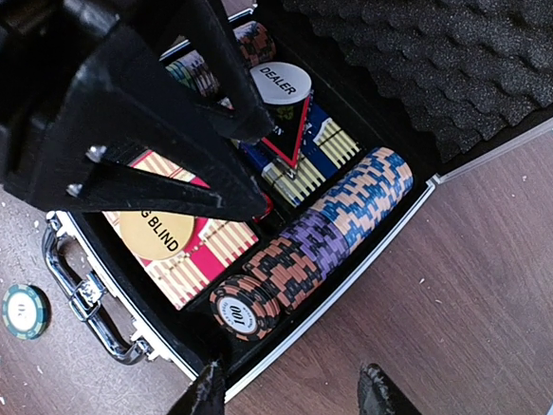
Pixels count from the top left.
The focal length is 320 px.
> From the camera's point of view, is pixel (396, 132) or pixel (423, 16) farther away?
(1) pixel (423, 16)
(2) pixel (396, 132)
2
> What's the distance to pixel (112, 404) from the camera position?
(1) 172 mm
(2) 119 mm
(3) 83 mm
1
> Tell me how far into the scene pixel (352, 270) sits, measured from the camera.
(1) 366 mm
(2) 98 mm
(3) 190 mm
3
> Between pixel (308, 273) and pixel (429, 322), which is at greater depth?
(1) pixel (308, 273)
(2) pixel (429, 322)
2
